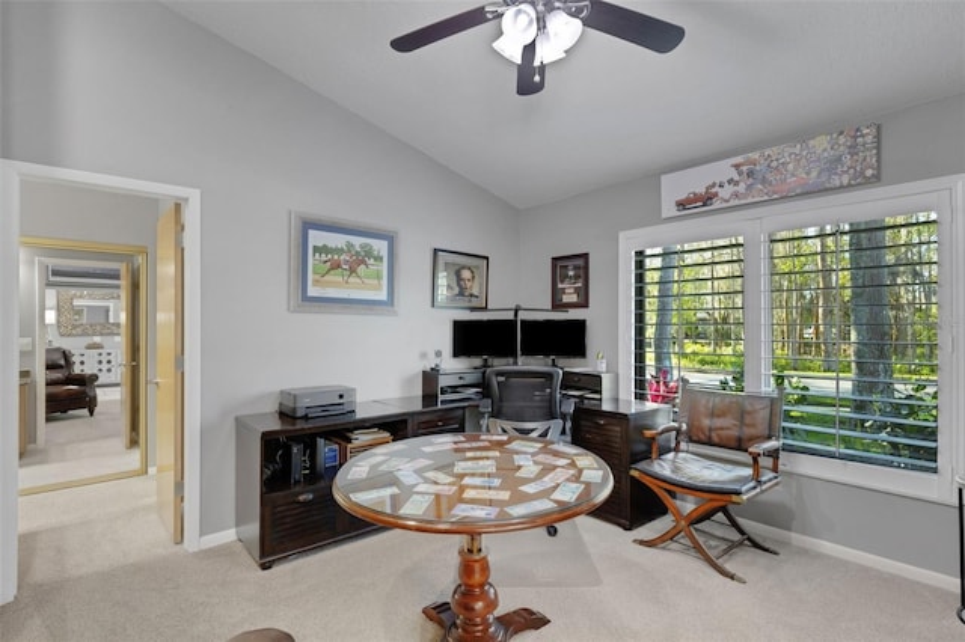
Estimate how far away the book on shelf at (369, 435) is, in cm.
324.6
